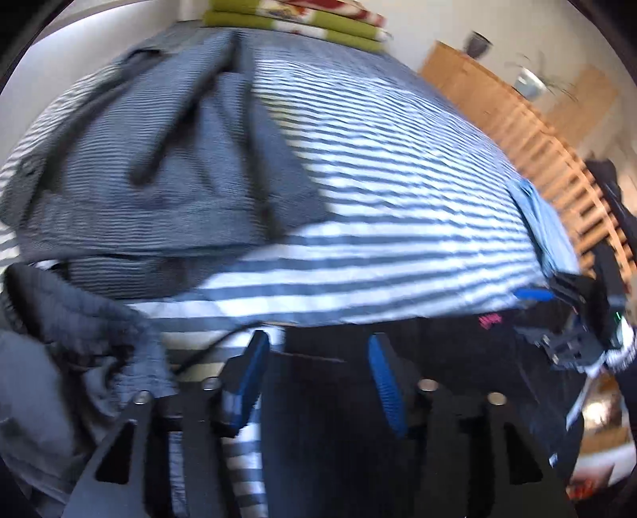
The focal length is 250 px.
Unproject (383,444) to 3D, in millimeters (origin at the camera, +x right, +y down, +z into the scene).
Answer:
(48, 123, 149)

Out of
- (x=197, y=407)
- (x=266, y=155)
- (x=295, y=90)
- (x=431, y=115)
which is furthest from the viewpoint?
(x=431, y=115)

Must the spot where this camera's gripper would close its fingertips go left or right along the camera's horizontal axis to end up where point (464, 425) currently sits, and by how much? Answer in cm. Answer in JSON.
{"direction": "right", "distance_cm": 4.7}

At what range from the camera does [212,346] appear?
6.03 inches

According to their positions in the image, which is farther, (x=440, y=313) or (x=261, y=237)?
(x=440, y=313)

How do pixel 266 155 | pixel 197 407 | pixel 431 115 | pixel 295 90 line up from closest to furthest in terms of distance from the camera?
1. pixel 197 407
2. pixel 266 155
3. pixel 295 90
4. pixel 431 115

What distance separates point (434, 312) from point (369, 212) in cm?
12.5

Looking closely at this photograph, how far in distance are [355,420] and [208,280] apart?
0.146m

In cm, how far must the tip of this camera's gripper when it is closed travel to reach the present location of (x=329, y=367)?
4.6

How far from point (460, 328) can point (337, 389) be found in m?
0.139

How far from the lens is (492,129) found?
0.627 metres

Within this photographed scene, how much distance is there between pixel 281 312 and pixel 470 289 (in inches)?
8.88

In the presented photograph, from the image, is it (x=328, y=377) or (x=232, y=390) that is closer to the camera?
(x=232, y=390)

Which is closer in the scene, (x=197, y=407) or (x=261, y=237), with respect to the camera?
(x=197, y=407)

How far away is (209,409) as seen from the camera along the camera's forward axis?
6.3 cm

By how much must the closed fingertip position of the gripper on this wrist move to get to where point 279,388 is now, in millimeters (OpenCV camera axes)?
(-26, 38, 20)

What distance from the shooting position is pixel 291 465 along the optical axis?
128 mm

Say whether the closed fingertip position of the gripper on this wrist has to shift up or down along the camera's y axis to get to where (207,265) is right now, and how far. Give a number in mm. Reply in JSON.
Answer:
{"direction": "up", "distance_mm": 44}

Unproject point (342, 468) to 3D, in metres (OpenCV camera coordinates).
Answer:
(0.016, 0.132, 0.134)

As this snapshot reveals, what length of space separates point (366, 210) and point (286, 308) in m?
0.140

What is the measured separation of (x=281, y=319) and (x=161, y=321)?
8.9cm

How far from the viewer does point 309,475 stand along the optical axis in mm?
127

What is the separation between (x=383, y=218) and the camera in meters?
0.256

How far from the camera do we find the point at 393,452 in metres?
0.147

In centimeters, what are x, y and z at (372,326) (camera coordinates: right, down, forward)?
(4.2, 3.8, 19.0)

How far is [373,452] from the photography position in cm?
14.5

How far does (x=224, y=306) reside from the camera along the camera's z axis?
6.53 inches
